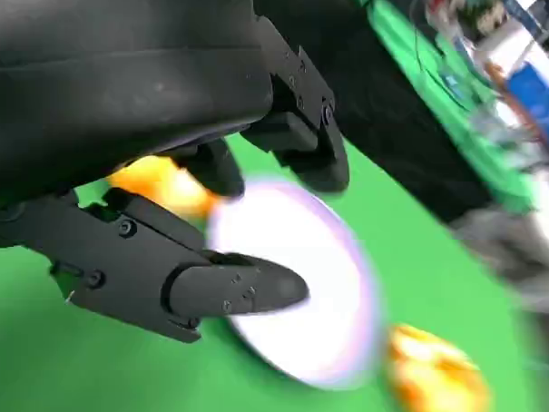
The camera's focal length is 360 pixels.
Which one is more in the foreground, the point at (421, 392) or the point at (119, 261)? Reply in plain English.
It's the point at (119, 261).
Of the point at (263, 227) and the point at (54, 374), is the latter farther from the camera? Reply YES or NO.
NO
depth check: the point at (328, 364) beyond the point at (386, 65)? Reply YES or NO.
NO
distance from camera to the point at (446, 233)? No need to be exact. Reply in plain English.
About 0.63 metres from the camera.
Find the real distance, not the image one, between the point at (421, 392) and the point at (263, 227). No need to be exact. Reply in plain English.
0.21 metres or so.
